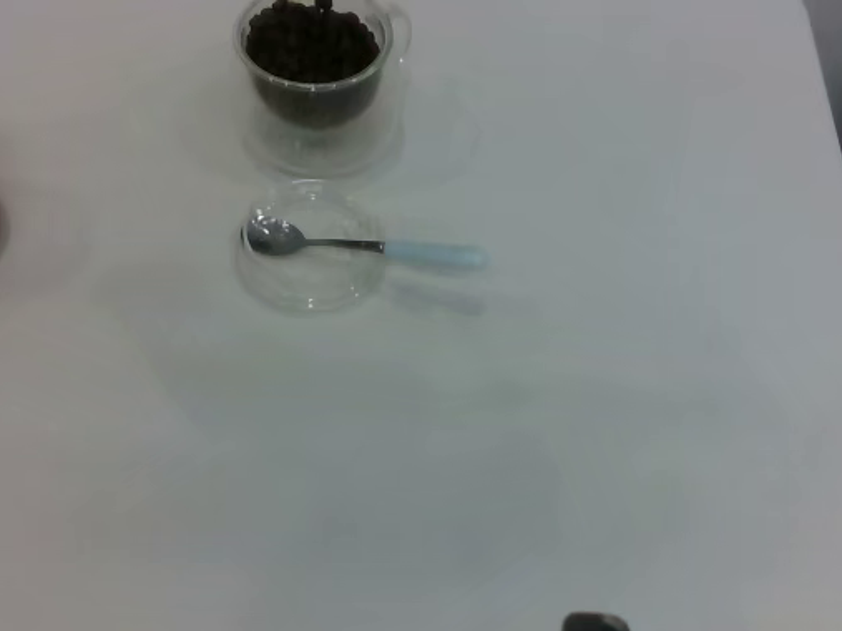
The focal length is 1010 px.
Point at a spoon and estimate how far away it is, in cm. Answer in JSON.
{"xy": [266, 233], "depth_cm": 57.6}
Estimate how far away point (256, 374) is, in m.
0.54
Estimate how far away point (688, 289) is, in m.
0.58
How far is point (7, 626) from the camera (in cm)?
46.3
